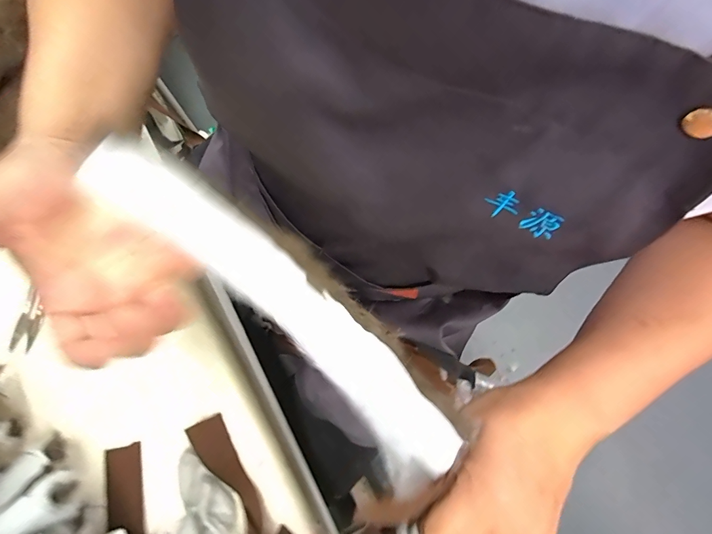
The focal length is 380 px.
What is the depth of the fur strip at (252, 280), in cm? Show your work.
Edge pixels: (100, 147), (457, 457)
Real span ≈ 25.2 cm
Span in the image = √((457 - 100)² + (457 - 147)²) = 473 px
Distance = focal length × real span / span in the image = 380 × 25.2 / 473 = 20.2 cm
